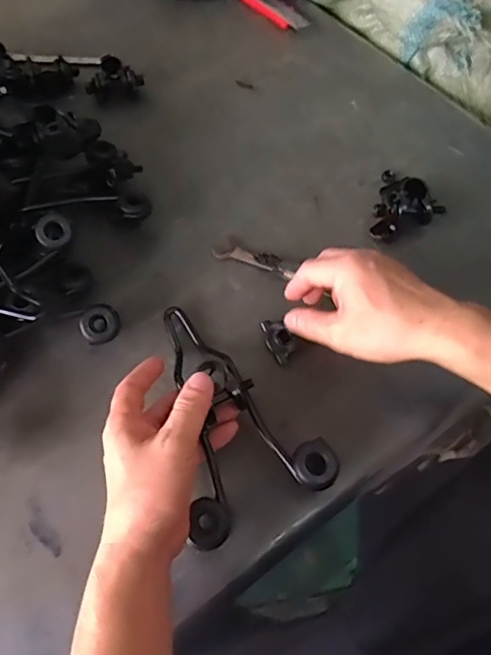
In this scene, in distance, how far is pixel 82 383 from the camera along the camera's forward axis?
44.5 cm

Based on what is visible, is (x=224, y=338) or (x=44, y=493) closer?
(x=44, y=493)

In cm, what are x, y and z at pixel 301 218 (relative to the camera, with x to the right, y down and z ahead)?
(5.9, -11.7, 54.2)

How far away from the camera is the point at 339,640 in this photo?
1.458 feet

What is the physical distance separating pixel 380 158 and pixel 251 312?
0.807 ft

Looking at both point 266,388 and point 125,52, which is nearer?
point 266,388

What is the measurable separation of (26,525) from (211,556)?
0.469 ft

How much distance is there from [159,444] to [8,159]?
0.33 m

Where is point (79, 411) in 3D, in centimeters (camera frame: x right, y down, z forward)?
(-14.1, 7.0, 43.6)

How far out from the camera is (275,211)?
1.795ft

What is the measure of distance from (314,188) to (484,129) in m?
0.21

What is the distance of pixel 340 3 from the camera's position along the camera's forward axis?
0.69 m

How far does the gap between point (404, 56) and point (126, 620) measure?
69.7 cm

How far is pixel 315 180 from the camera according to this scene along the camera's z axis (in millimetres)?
563

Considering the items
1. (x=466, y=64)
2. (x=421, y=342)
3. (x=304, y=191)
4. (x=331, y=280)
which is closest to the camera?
(x=421, y=342)

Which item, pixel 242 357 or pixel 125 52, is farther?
pixel 125 52

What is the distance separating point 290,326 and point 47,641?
286 millimetres

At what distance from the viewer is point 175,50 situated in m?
0.68

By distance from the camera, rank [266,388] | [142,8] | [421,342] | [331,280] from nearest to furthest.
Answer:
[421,342] < [331,280] < [266,388] < [142,8]

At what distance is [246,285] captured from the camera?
0.49 meters

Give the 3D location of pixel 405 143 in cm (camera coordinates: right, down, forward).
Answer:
(18.2, -21.0, 57.4)

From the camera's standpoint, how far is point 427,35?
0.63 metres

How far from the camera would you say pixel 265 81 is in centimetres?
64.0
